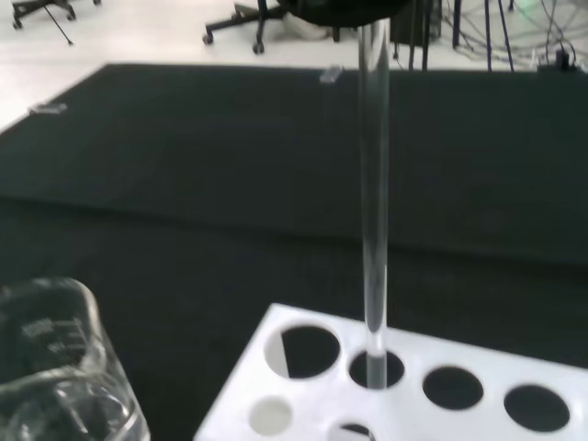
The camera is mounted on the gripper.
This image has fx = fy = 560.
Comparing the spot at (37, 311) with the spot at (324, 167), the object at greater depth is the spot at (324, 167).
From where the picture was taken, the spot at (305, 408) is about 21 cm away.
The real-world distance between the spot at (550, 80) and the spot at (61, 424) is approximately 56 cm.
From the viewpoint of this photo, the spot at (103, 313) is 39 cm away.
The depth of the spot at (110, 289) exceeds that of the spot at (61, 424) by 12 cm.
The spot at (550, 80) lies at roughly 60 cm from the camera.
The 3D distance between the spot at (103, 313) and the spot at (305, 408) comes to 23 cm.
